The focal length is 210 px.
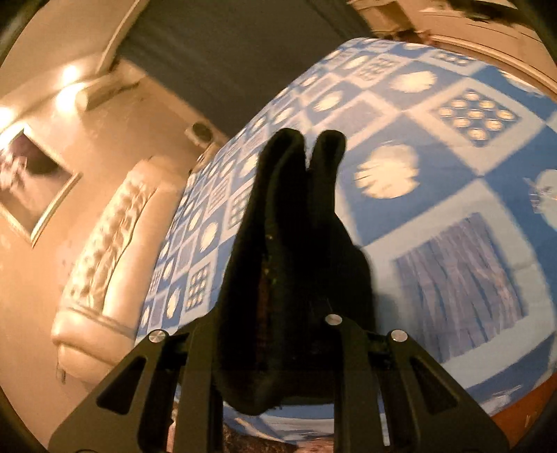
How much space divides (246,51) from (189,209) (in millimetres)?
2177

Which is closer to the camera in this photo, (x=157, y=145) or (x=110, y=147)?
(x=110, y=147)

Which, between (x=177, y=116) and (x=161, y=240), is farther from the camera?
(x=177, y=116)

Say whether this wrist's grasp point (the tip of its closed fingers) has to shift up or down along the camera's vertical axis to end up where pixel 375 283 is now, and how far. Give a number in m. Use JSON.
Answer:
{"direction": "down", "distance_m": 0.042}

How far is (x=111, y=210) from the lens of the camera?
1302mm

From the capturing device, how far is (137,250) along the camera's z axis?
1247 mm

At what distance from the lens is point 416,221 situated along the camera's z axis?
9.94 inches

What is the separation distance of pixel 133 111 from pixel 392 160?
121.61 inches

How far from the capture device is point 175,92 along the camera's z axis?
7.830ft

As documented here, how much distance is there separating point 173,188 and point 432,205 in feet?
6.192

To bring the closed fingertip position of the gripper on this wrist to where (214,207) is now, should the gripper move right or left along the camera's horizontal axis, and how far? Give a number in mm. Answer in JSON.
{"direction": "left", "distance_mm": 291}

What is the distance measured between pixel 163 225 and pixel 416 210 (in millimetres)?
1640

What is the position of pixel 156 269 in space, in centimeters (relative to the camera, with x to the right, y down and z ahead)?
(-81.3, 29.5, 123.6)

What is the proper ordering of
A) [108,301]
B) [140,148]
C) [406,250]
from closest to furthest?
1. [406,250]
2. [108,301]
3. [140,148]

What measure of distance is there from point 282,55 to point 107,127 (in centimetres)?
228.9

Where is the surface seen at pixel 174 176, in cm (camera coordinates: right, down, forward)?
(-96.3, -44.8, 177.1)

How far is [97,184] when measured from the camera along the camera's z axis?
1.425 m

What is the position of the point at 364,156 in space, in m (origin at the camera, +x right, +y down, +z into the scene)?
(0.175, -0.138, 0.395)

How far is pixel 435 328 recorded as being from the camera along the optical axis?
0.172 m

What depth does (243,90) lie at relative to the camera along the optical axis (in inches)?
95.39

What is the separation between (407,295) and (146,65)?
363.0cm

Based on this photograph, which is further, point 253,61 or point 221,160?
point 253,61

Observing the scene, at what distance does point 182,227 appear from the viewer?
1235 millimetres

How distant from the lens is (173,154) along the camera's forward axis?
223.8 centimetres

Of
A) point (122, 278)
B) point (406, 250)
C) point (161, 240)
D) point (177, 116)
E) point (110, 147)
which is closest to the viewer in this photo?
point (406, 250)

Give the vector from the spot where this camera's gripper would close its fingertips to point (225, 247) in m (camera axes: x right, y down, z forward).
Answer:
(-0.166, 0.034, 0.522)

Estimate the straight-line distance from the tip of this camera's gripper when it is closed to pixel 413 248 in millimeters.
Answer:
209
